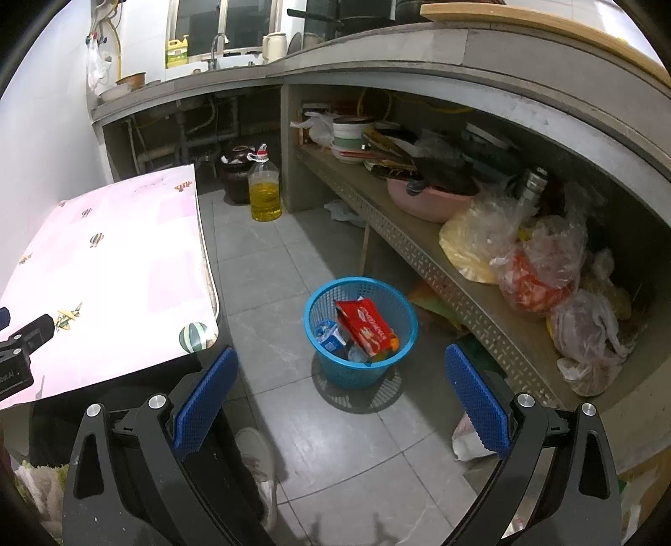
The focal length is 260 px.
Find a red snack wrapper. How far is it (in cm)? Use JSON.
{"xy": [367, 315], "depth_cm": 59.5}
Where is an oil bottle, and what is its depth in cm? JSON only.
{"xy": [264, 175], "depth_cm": 107.1}
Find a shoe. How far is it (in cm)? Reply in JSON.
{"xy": [255, 448], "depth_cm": 44.9}
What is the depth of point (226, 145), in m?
1.304
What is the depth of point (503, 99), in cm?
20.0
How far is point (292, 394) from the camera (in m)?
0.606
